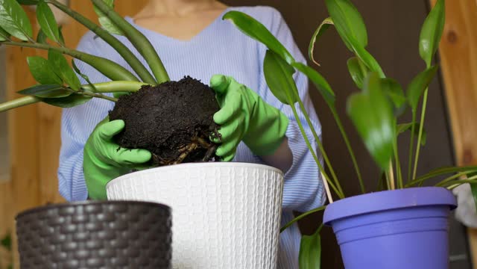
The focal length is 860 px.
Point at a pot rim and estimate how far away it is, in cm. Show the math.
Position in the image: (195, 167)
Endpoints: (106, 184), (280, 169)
Apparent size = sqrt((280 - 106)^2 + (184 - 169)^2) = 175 px
Actual size ≈ 24.7 cm
Distance from the camera = focal length * actual size / apparent size = 860 * 24.7 / 175 = 121.4 cm
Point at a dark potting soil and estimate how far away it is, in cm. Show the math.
Position in the image: (169, 121)
Endpoints: (109, 118), (218, 126)
Apparent size = sqrt((218 - 109)^2 + (126 - 118)^2) = 109 px
Actual size ≈ 17.6 cm
Distance from the camera = focal length * actual size / apparent size = 860 * 17.6 / 109 = 138.9 cm
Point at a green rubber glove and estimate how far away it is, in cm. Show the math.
Position in the image: (246, 119)
Endpoints: (212, 77), (273, 152)
Apparent size = sqrt((273 - 212)^2 + (152 - 77)^2) = 97 px
Actual size ≈ 16.9 cm
Distance from the camera = focal length * actual size / apparent size = 860 * 16.9 / 97 = 149.8 cm
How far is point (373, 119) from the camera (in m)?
0.968
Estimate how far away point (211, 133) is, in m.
1.426
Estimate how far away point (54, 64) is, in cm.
133.4
